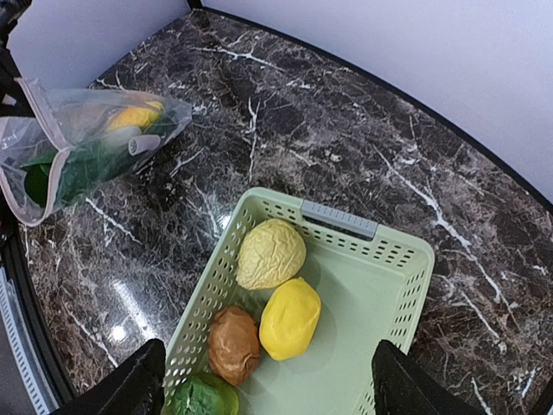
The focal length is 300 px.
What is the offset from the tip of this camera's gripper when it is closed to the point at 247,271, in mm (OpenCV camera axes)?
(-22, 13, 209)

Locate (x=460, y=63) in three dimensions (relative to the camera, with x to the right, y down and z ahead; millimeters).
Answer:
(274, -206, 327)

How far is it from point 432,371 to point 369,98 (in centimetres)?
41.0

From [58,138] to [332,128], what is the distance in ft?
1.20

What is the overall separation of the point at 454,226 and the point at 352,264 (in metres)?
0.15

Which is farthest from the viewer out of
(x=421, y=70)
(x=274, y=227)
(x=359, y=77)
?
(x=359, y=77)

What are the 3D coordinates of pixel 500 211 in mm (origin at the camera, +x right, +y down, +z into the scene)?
(326, 5, 328)

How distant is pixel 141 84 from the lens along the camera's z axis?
58.6cm

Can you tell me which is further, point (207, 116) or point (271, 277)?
point (207, 116)

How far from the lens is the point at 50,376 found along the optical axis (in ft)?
1.12

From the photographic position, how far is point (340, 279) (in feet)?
1.11

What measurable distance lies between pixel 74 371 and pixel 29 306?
0.17 metres

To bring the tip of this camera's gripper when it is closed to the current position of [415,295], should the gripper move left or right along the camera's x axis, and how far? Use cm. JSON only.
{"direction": "right", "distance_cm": 14.2}

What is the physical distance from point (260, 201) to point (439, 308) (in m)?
0.25

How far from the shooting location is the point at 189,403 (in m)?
0.26

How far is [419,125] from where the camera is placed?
1.336 ft

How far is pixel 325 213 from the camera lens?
29.0 cm

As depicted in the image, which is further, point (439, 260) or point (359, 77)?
point (359, 77)

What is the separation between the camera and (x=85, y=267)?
41.4 cm

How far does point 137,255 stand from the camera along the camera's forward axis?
40.5cm

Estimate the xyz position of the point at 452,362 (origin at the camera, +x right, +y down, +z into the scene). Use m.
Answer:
(0.216, 0.182, 0.269)

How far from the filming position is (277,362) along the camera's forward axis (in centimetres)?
31.0

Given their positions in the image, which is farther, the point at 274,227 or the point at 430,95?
the point at 430,95

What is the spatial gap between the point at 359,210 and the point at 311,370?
0.21 m

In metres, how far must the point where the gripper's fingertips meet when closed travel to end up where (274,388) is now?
0.26

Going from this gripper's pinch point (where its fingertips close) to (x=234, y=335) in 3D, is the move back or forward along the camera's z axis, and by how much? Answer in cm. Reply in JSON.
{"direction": "forward", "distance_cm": 18.4}

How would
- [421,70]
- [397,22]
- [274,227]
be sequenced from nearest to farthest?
[274,227] < [397,22] < [421,70]
